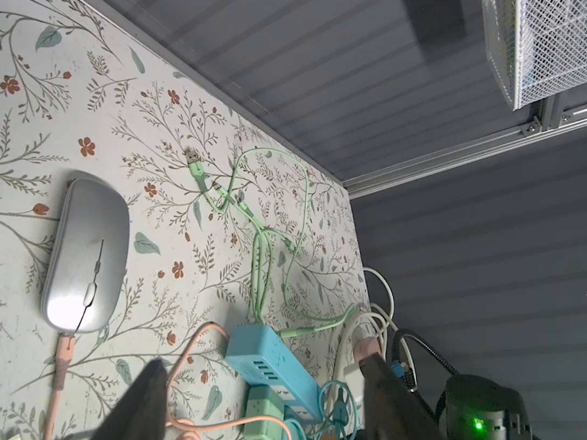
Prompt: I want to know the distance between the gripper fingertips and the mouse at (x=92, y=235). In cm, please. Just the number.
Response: 21.9

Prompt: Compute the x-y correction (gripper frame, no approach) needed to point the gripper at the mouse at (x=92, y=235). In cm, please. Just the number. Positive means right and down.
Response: (-12.8, 7.7)

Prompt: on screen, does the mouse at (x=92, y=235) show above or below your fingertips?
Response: above

